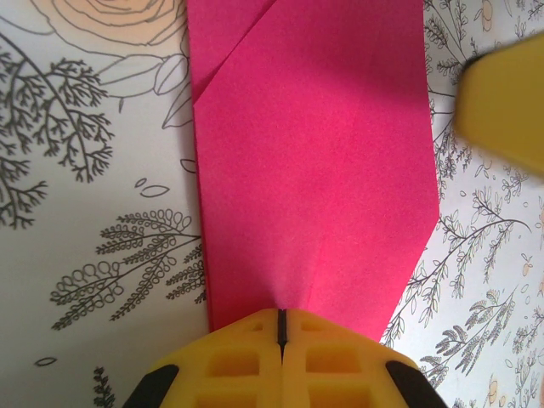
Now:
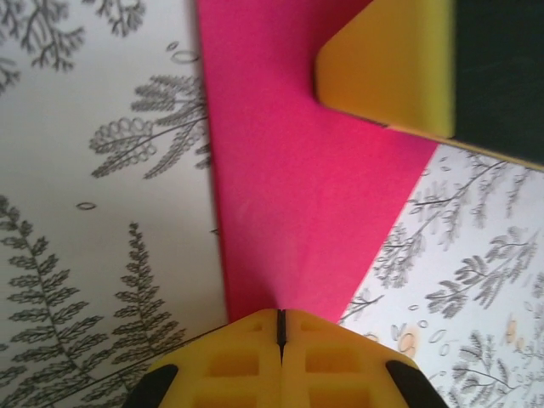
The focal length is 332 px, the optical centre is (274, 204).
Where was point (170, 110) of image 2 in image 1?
[139, 245]
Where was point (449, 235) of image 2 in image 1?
[428, 312]
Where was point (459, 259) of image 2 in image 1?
[439, 332]
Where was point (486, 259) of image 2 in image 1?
[466, 327]
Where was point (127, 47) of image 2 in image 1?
[92, 190]
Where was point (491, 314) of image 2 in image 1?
[473, 379]
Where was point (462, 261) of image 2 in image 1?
[442, 333]
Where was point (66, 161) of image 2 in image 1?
[24, 318]
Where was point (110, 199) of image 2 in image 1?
[72, 348]
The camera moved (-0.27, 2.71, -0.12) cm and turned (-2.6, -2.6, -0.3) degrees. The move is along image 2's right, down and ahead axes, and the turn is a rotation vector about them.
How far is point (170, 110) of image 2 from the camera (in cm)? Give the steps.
Same point in image 1: (139, 245)
Lens distortion: small
Without the rotation = (139, 245) rotated by (2.6, 2.6, 0.3) degrees = (157, 229)
Shift in y = 229 − 110 = 119 px
Pixels from centre = 229 − 204 = 25 px
Depth = (focal length × move down − pixels from centre × move ahead) ÷ shift = (332 × 2.71 − 25 × (-0.12)) ÷ 119 = (899.72 − (-3)) ÷ 119 = 902.72 ÷ 119 = 7.6 cm
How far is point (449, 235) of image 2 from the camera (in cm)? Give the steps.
Same point in image 1: (428, 312)
Lens distortion: small
Without the rotation = (428, 312) rotated by (2.6, 2.6, 0.3) degrees = (444, 299)
Shift in y = 299 − 235 = 64 px
Pixels from centre = 299 − 204 = 95 px
Depth = (focal length × move down − pixels from centre × move ahead) ÷ shift = (332 × 2.71 − 95 × (-0.12)) ÷ 64 = (899.72 − (-11.4)) ÷ 64 = 911.12 ÷ 64 = 14.2 cm
